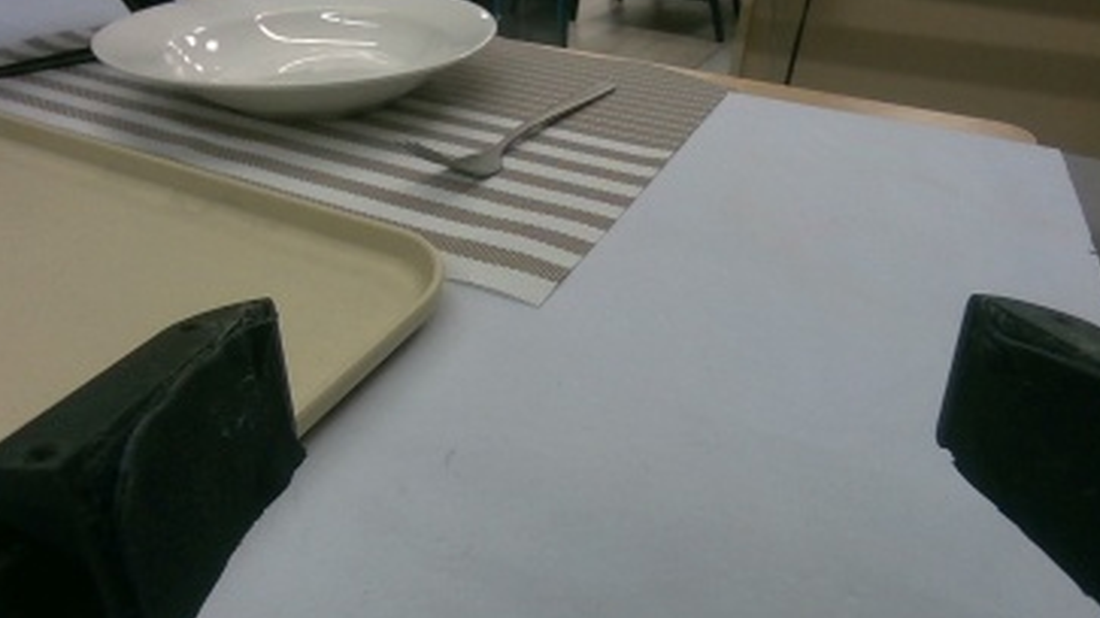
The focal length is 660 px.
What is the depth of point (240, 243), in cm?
24.9
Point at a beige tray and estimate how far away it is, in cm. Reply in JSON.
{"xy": [95, 240], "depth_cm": 24.9}
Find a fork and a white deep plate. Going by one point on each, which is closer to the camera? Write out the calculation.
Fork: pixel (477, 165), depth: about 31.6 cm
White deep plate: pixel (316, 49), depth: about 42.7 cm
Depths: 31.6 < 42.7
Answer: fork
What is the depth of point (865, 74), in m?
1.341
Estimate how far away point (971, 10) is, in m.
1.217
